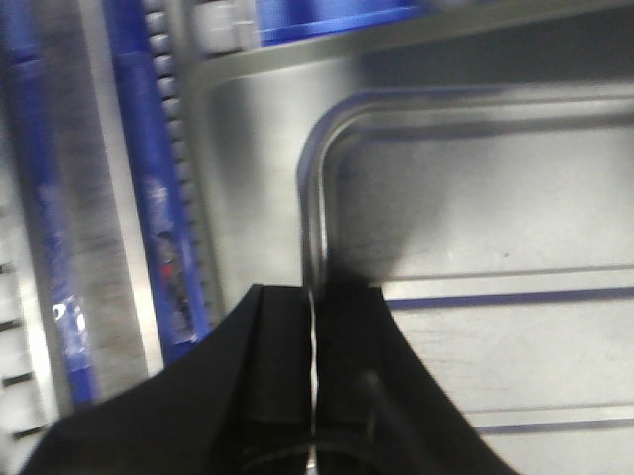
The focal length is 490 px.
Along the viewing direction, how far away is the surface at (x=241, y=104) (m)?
0.274 metres
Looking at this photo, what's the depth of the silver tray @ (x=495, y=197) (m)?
0.126 metres
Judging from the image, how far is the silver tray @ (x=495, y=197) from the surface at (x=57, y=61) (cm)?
22.7 centimetres
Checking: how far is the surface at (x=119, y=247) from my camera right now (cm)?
25.6 centimetres
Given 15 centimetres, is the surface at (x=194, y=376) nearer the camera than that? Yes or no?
Yes
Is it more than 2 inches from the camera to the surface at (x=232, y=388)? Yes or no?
Yes
